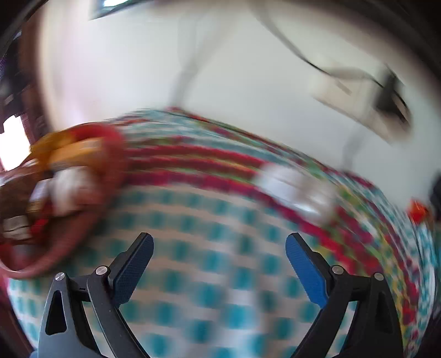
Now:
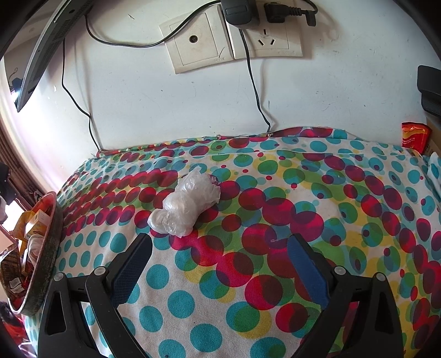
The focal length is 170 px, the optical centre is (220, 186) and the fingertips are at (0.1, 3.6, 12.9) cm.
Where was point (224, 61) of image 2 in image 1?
[352, 117]
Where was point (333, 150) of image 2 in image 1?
[374, 201]
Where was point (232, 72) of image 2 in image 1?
[350, 126]
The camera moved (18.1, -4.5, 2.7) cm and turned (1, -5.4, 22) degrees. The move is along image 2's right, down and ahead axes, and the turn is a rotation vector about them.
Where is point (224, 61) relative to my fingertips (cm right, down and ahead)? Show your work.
Match in image 1: (352, 117)
Lens distortion: too large to triangulate
Depth ≈ 16.8 cm
Right of the camera ≈ 0.5 cm
Down from the camera ≈ -15.5 cm
From the fingertips = (right, down, depth) − fingertips = (0.5, -15.5, 16.8) − (0.1, 3.6, 12.9) = (0.4, -19.1, 3.9) cm
Between the fingers? no
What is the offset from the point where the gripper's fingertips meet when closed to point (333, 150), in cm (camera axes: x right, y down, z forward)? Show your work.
Match in image 1: (374, 201)
Lens distortion: too large to triangulate
Depth ≈ 18.4 cm
Right of the camera ≈ 14.9 cm
Down from the camera ≈ -4.8 cm
From the fingertips = (right, down, depth) − fingertips = (14.9, -4.8, 18.4) − (0.1, 3.6, 12.9) = (14.8, -8.4, 5.5) cm
Between the fingers? no
